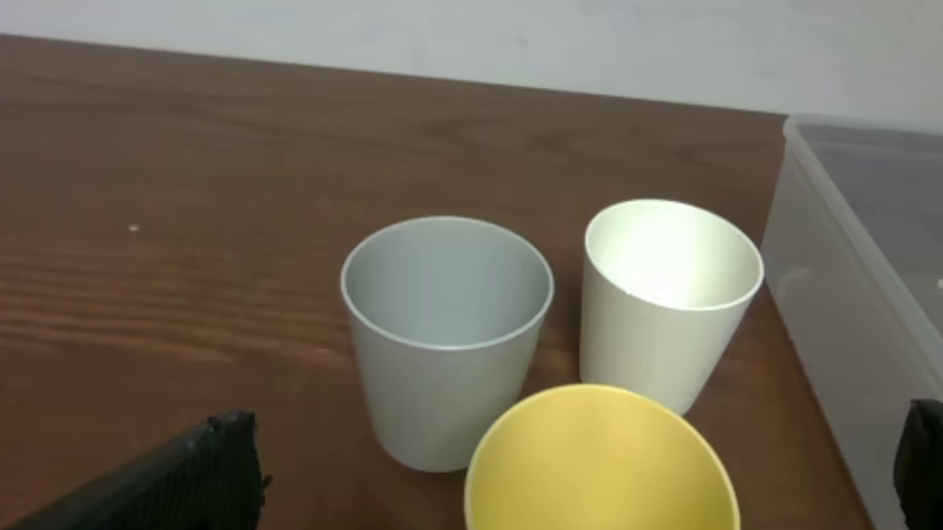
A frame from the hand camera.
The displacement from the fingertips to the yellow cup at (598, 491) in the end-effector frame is 12 mm to the right, 115 mm down and 90 mm forward.
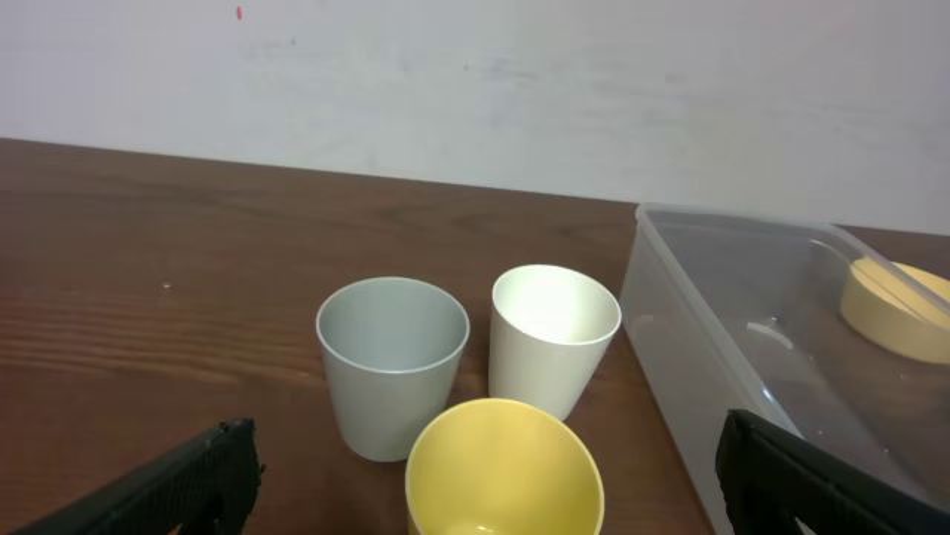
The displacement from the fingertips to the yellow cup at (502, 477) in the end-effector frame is 12 mm to the right, 116 mm down and 89 mm forward.
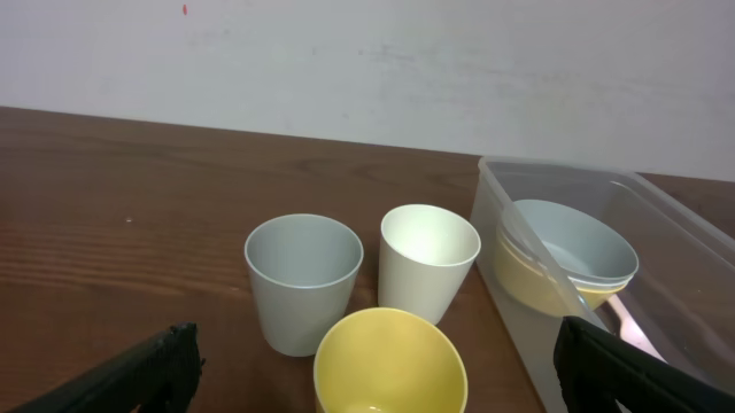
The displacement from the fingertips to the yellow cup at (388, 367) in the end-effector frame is 12 mm to the right, 115 mm down and 90 mm forward.
